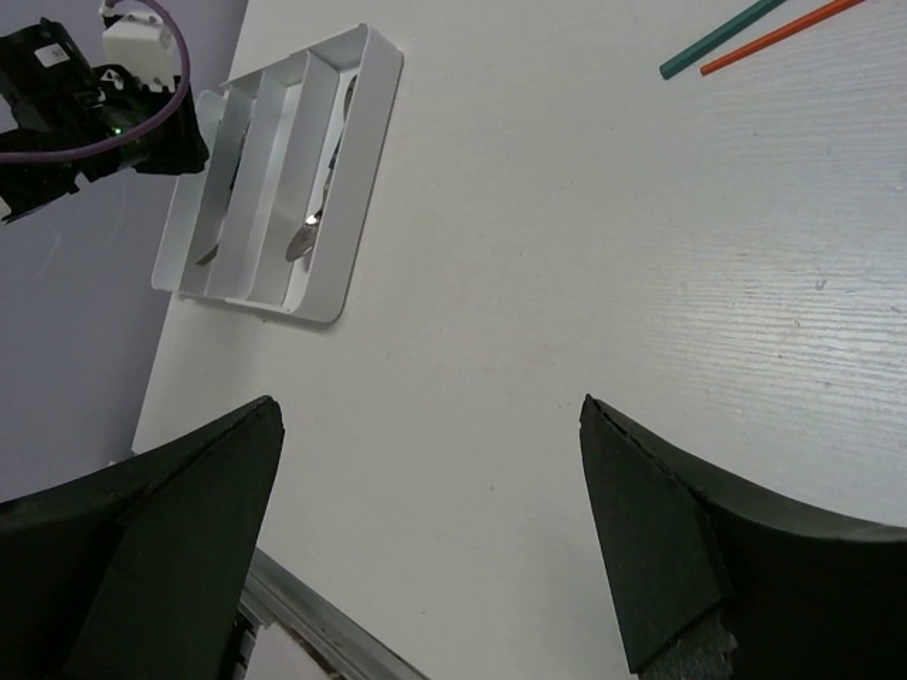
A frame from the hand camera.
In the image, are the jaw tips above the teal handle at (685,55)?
no

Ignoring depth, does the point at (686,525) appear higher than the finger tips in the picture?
no

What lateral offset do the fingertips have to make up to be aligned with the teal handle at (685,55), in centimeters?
14.2 cm to the right

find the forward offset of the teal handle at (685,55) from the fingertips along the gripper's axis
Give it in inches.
10.2 in

